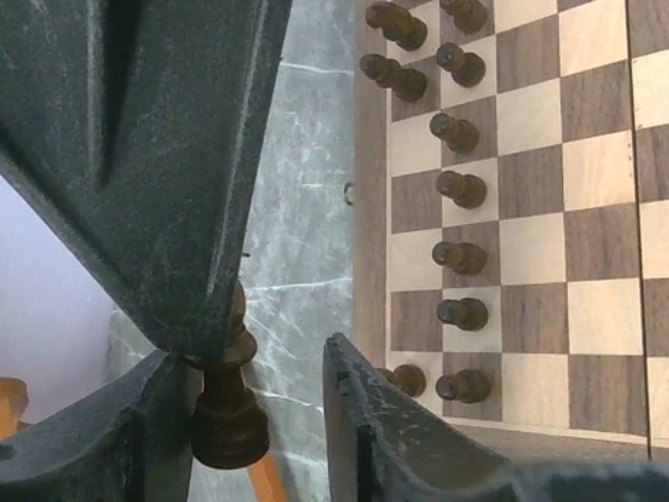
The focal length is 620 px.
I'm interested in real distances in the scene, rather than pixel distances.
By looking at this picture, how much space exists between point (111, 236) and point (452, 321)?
206 mm

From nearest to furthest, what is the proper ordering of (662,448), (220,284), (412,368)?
(220,284)
(662,448)
(412,368)

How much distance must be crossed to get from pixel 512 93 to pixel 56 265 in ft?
1.266

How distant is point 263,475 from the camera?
1.193 feet

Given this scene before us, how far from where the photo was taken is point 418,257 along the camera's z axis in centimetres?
32.0

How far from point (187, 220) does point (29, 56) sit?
3.2cm

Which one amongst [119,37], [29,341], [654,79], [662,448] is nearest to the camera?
[119,37]

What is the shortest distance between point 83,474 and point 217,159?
0.049 m

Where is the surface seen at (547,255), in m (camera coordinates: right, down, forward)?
(0.093, 0.002, 0.279)

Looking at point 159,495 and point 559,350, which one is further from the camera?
point 559,350

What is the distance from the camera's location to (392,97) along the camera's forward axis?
343mm

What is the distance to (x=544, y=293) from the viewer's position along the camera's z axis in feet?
0.909

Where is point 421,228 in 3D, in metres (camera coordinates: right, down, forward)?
(0.044, -0.011, 0.321)

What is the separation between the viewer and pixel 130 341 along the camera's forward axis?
1.671 ft

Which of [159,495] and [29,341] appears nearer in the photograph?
[159,495]

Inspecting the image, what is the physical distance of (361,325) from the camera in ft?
1.102

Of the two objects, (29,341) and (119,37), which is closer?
(119,37)

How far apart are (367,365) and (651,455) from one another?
0.177 meters

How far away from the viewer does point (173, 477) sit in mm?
116

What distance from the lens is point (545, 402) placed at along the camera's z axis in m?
0.270

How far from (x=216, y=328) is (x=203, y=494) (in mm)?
366

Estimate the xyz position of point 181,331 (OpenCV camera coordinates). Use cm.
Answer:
(-2.7, 1.4, 10.6)

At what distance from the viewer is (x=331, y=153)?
0.399m
